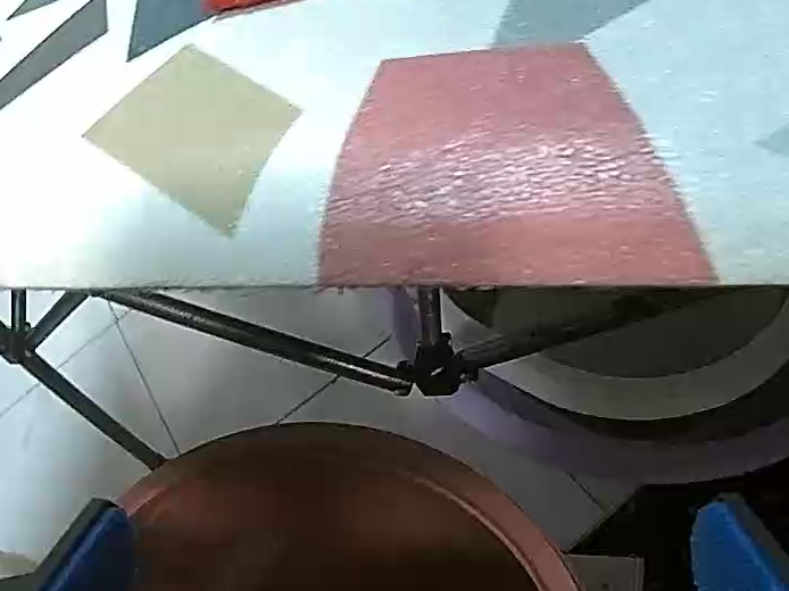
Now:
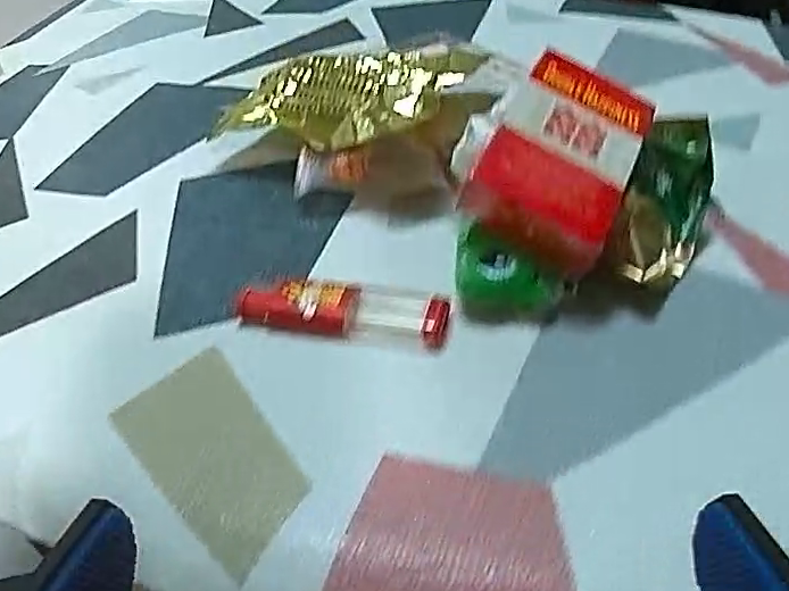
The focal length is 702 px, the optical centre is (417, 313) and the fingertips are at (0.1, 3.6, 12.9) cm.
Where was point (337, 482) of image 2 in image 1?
[331, 101]
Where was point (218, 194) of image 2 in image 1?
out of view
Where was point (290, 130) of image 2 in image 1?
out of view
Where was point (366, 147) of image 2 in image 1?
out of view
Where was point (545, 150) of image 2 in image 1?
out of view
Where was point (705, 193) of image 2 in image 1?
out of view
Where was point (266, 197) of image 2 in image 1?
out of view
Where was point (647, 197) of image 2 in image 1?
out of view
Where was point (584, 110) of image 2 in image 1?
out of view
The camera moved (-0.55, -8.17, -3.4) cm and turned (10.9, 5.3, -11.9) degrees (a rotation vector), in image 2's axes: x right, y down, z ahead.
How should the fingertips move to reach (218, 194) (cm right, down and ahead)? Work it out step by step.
Same point in image 1: out of view, so can't triangulate
Depth by eye ~ 35.3 cm
Right of the camera ~ -10.4 cm
Down from the camera ~ -6.2 cm
Offset = (right, down, depth) - fingertips = (-10.4, -6.2, 35.3) - (0.1, 3.6, 12.9) = (-10.5, -9.8, 22.4) cm
Is that point where the fingertips would close? no
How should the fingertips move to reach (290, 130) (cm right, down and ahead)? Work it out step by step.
Same point in image 1: out of view, so can't triangulate
Depth by eye ~ 34.1 cm
Right of the camera ~ -6.4 cm
Down from the camera ~ -9.2 cm
Offset = (right, down, depth) - fingertips = (-6.4, -9.2, 34.1) - (0.1, 3.6, 12.9) = (-6.5, -12.8, 21.2) cm
Is that point where the fingertips would close? no
